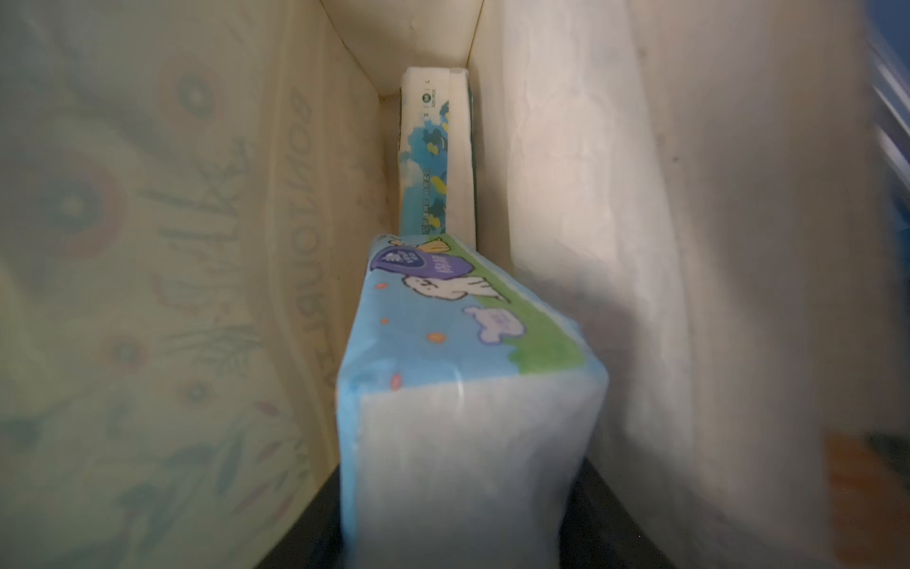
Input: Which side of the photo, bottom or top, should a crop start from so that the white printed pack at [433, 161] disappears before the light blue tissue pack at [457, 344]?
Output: top
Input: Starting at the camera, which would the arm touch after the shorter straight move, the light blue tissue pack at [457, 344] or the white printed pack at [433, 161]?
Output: the light blue tissue pack
